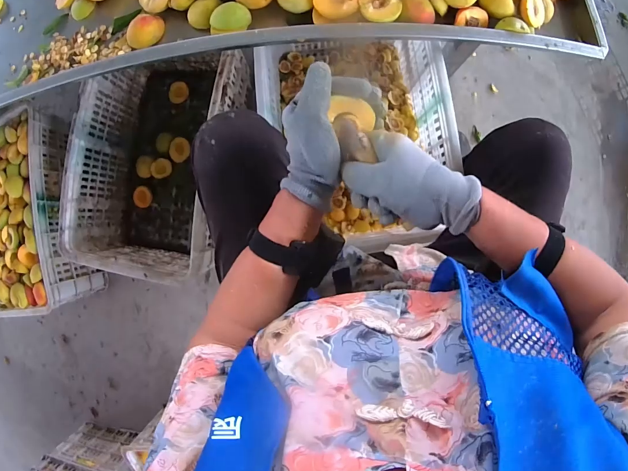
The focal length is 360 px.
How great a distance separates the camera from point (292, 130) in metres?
0.35

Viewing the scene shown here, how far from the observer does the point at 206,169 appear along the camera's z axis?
1.352 ft

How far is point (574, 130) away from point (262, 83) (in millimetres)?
937

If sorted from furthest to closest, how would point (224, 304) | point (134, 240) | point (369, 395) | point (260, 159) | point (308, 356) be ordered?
point (134, 240) → point (260, 159) → point (224, 304) → point (308, 356) → point (369, 395)

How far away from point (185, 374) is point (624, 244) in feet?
4.30

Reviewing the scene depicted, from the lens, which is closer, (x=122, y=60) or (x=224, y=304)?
(x=224, y=304)

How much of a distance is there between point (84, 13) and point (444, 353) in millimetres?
779

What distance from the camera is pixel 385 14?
418 mm

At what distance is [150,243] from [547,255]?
0.91 m

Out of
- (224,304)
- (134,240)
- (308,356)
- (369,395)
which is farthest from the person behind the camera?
(134,240)

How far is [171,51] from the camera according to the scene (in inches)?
16.83

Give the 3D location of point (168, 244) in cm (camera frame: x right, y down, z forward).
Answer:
(-39.3, 3.1, 90.3)

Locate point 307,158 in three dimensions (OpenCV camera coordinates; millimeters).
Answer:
(-6, -75, 343)

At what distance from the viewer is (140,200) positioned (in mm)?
875

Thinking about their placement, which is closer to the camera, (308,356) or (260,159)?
(308,356)

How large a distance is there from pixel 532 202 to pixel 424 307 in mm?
228

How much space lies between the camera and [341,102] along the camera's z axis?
338mm

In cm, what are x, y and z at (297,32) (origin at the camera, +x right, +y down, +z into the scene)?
(-2.7, -26.9, 42.0)

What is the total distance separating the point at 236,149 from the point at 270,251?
0.13 metres

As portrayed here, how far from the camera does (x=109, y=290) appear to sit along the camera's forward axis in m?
0.93

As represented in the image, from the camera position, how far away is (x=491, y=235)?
29.1 cm

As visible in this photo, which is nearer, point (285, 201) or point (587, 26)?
point (285, 201)

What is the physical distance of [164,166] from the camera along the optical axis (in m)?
0.87
